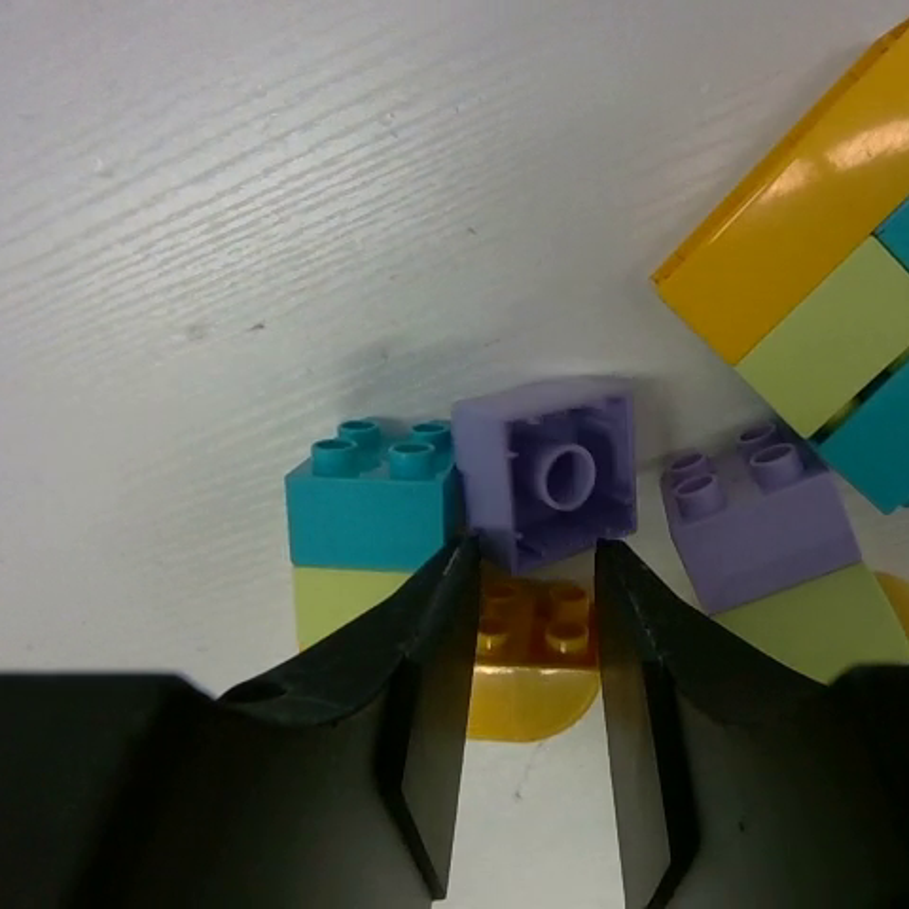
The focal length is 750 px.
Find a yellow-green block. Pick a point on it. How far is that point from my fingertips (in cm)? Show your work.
Where the fingertips would meet: pixel (535, 556), depth ≈ 14.9 cm
Yellow-green block: pixel (868, 313), depth ≈ 12.5 cm
Ahead = object depth - fingertip depth = 12.5 - 14.9 = -2.4 cm
Right of the fingertips ≈ 5.6 cm
Down from the fingertips ≈ -4.4 cm
Total distance = √(ahead² + right² + down²) = √((-2.4)² + 5.6² + (-4.4)²) = 7.5 cm
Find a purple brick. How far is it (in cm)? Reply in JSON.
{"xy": [544, 449], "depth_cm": 14.2}
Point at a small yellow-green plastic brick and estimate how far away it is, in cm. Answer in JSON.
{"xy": [334, 597], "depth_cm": 15.0}
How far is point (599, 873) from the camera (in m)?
0.202
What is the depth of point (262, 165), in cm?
15.8
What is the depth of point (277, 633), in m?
0.190
